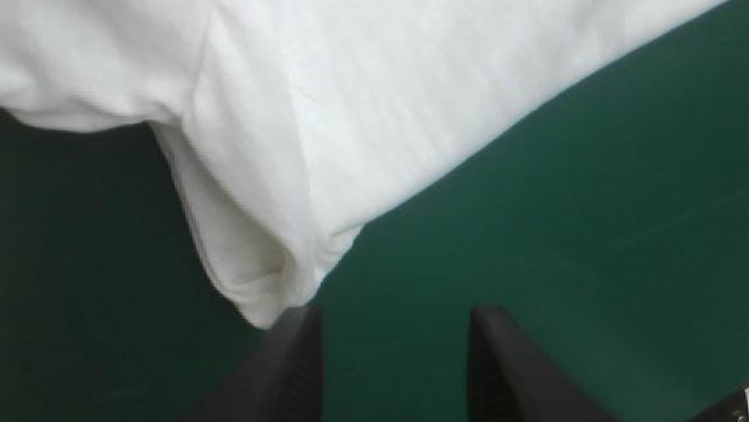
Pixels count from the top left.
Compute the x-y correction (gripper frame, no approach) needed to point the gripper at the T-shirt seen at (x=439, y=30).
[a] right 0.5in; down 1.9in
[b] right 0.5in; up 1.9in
b
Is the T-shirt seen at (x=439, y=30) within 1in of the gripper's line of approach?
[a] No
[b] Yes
a
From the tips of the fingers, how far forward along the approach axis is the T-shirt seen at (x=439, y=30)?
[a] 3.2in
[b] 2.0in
a
